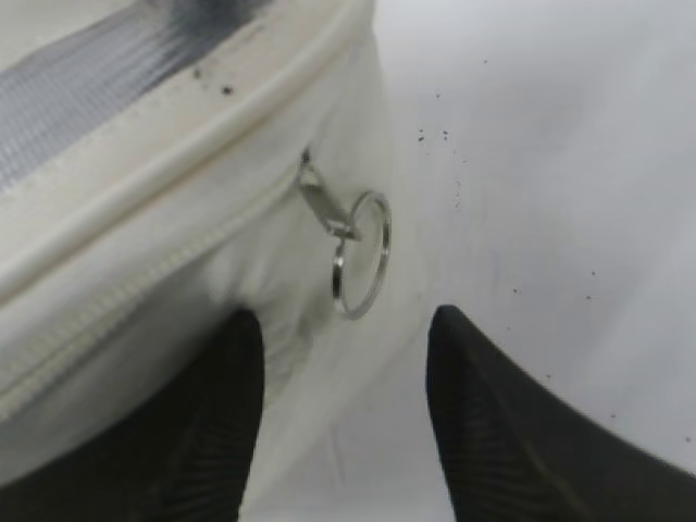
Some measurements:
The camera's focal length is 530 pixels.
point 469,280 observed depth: 17.9 cm
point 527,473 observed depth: 6.3 cm
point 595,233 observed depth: 17.2 cm
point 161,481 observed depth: 6.2 cm
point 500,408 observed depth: 7.9 cm
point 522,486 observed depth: 6.4 cm
